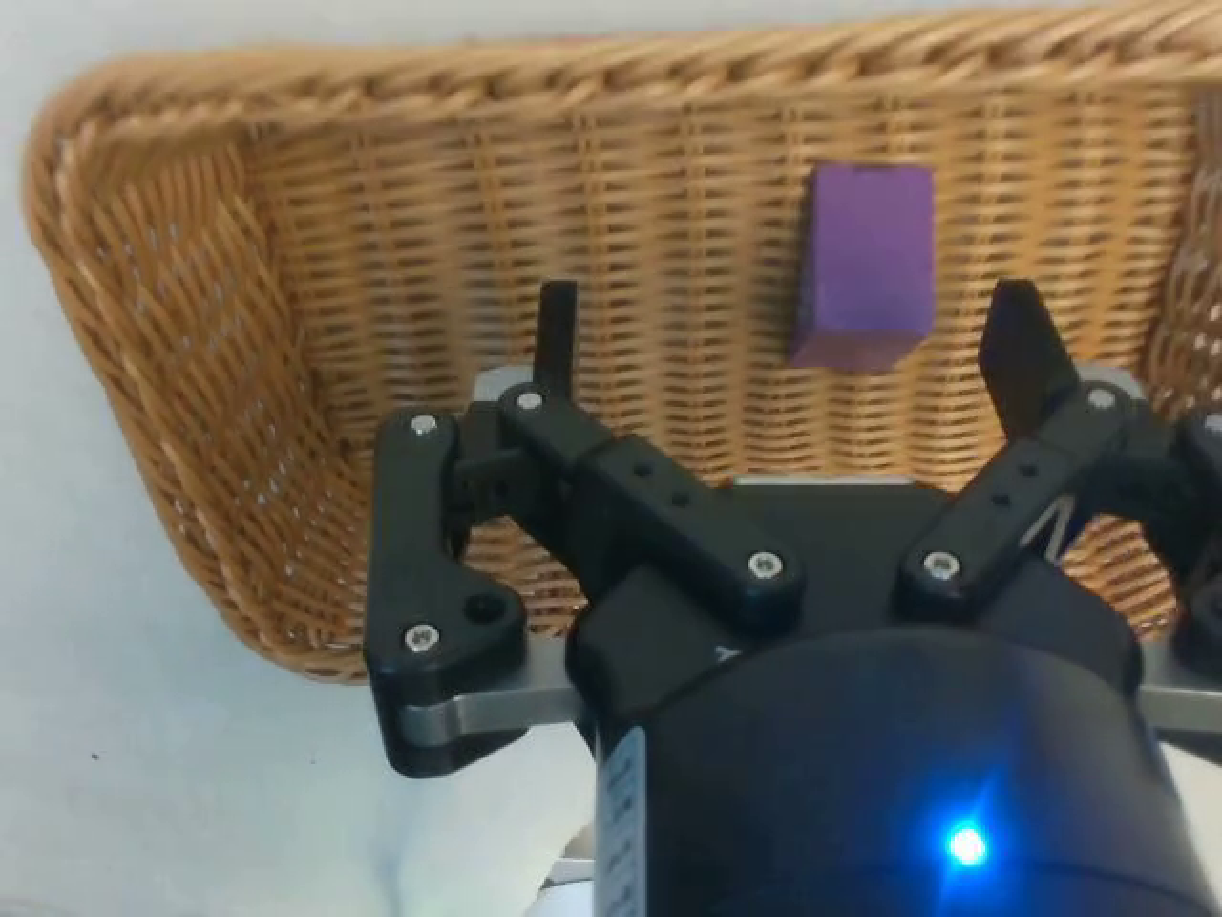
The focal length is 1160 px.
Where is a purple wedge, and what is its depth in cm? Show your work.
Pixel: (865, 262)
Edge pixels: (802, 260), (933, 275)
Size in the image = sqrt((933 - 802)^2 + (275 - 260)^2) = 132 px
Real size: about 3.2 cm
Depth = focal length * real size / size in the image = 1160 * 3.2 / 132 = 28.1 cm
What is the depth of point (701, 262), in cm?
30.8
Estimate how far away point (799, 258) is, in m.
0.308
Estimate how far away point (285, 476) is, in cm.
33.0
